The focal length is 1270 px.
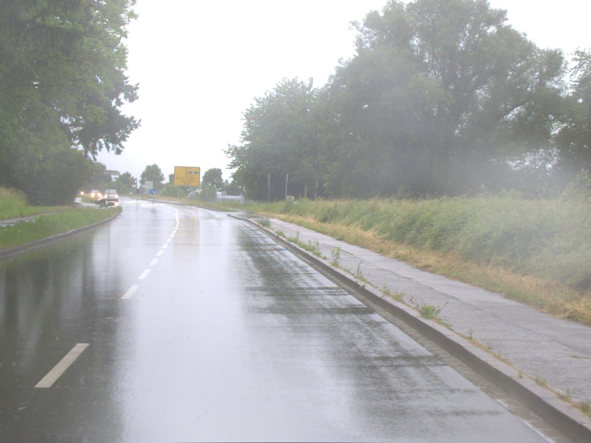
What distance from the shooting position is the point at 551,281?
20.0 m

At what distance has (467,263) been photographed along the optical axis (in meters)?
26.4

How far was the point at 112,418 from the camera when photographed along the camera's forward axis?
8609 mm

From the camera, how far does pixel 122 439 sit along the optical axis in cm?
785

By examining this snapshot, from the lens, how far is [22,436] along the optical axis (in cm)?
801

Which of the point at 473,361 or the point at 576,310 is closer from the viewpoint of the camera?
the point at 473,361

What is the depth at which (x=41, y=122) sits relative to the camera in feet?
148

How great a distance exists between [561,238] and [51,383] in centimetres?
1416

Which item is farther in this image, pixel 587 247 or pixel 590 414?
pixel 587 247

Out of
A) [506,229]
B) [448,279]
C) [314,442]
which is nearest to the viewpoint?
[314,442]

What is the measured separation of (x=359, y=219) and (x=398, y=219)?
7.74 m

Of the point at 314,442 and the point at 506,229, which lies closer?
the point at 314,442

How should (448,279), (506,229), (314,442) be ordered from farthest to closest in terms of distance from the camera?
(506,229)
(448,279)
(314,442)

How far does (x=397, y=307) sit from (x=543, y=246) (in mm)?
6563

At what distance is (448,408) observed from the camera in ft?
31.0

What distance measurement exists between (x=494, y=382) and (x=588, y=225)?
40.3 feet

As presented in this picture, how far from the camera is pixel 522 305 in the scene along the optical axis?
708 inches

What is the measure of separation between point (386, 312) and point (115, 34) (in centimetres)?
2500

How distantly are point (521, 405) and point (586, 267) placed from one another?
954 cm

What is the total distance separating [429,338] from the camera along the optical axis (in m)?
14.2

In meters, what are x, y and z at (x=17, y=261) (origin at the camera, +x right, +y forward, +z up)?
(-7.04, 31.96, -1.01)

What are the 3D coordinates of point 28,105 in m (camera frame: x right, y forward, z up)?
(-9.44, 44.58, 4.07)

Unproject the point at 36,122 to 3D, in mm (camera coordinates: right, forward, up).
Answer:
(-9512, 46378, 3615)
